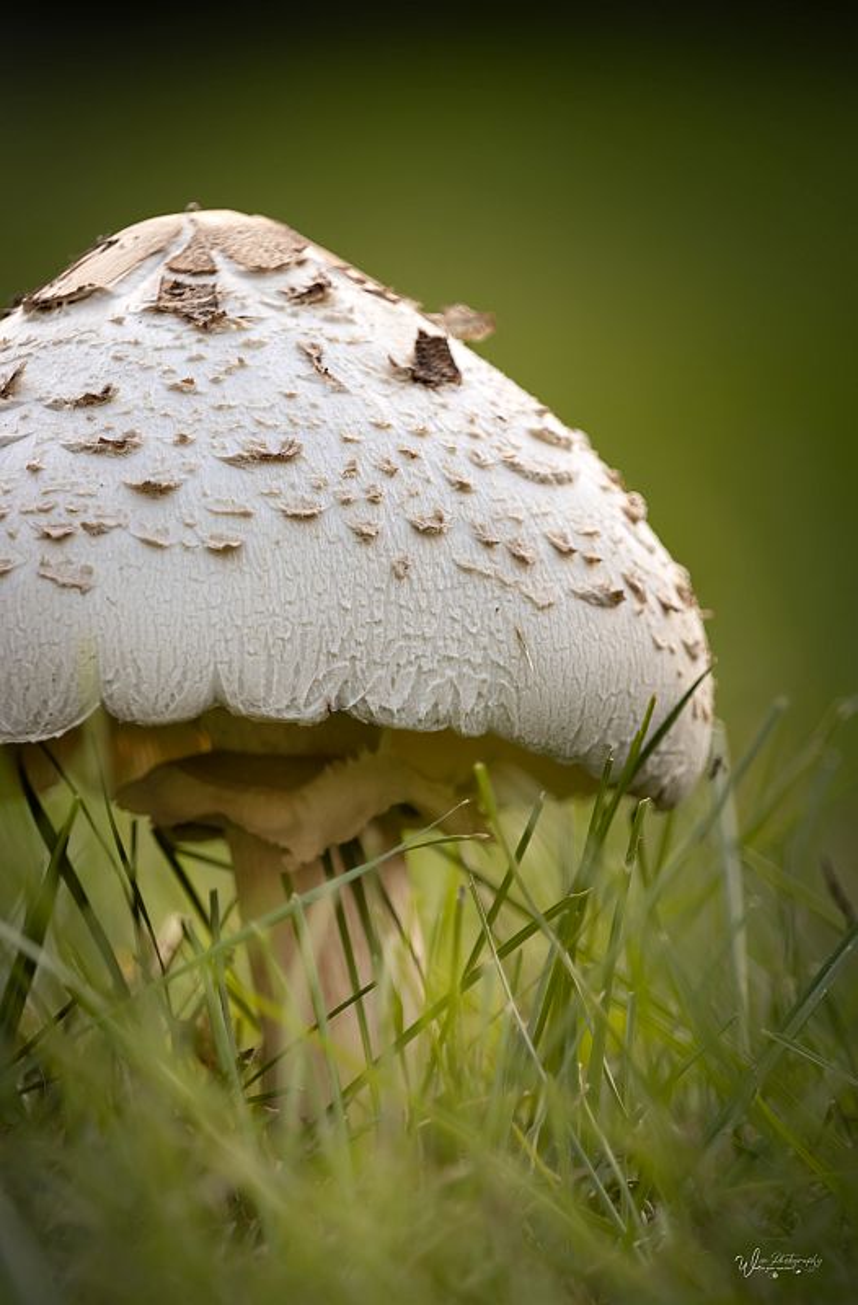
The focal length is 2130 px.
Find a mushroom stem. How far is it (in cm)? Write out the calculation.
Position in the image: (327, 959)
Edge pixels: (323, 855), (327, 1103)
Size in pixels = sqrt((327 - 323)^2 + (1103 - 855)^2) = 248 px
True size: about 3.8 cm
Depth = focal length * true size / size in pixels = 2130 * 3.8 / 248 = 32.6 cm
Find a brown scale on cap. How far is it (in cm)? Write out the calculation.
Position in the image: (263, 454)
Edge pixels: (219, 459), (302, 447)
Size in pixels = sqrt((302 - 219)^2 + (459 - 447)^2) = 84 px
True size: about 1.1 cm
Depth = focal length * true size / size in pixels = 2130 * 1.1 / 84 = 27.9 cm
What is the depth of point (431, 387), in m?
0.307
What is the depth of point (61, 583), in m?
0.279
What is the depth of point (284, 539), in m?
0.285
